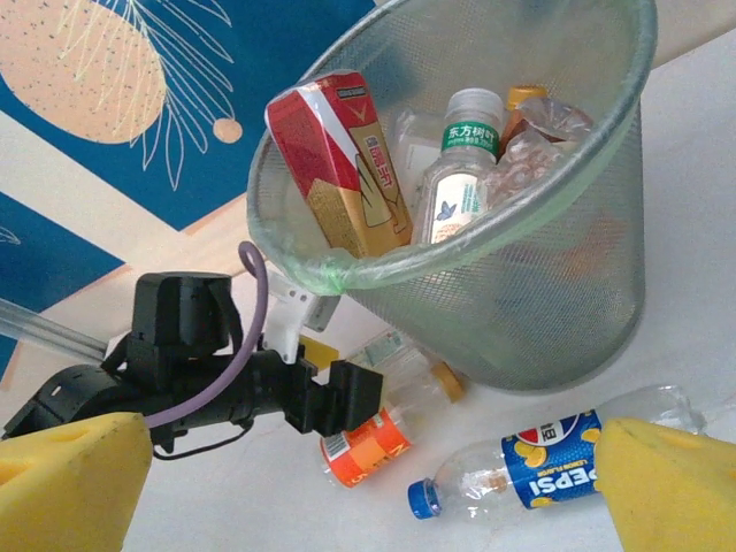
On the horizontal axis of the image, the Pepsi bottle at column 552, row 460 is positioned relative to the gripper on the right.
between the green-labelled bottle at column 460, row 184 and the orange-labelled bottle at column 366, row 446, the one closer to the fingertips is the green-labelled bottle.
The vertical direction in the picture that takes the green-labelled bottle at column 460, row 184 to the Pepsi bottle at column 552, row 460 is down.
